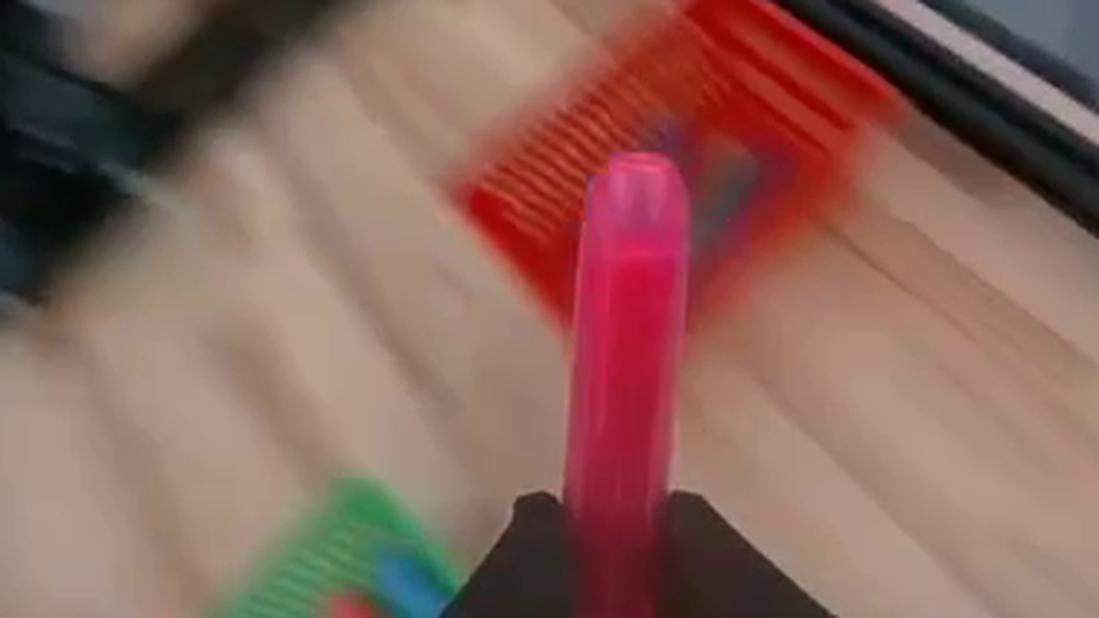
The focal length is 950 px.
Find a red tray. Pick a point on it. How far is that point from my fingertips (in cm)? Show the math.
Where the fingertips would meet: pixel (598, 539), depth ~ 10.9 cm
Red tray: pixel (721, 85), depth ~ 43.9 cm
Forward = object depth - fingertip depth = 43.9 - 10.9 = 33.0 cm
Right of the fingertips ~ 9.0 cm
Down from the fingertips ~ -15.5 cm
Total distance = sqrt(forward**2 + right**2 + down**2) = sqrt(33.0**2 + 9.0**2 + (-15.5)**2) = 37.6 cm
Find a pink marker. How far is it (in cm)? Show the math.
Pixel: (636, 231)
Edges: (566, 492), (665, 498)
Apparent size = sqrt((665 - 566)**2 + (498 - 492)**2) = 99 px
Physical size ~ 1.0 cm
Distance from the camera = focal length * physical size / apparent size = 950 * 1.0 / 99 = 9.6 cm
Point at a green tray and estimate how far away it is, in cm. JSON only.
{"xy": [325, 558], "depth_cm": 39.0}
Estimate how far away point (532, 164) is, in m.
0.423
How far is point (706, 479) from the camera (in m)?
0.379
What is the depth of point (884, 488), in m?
0.353
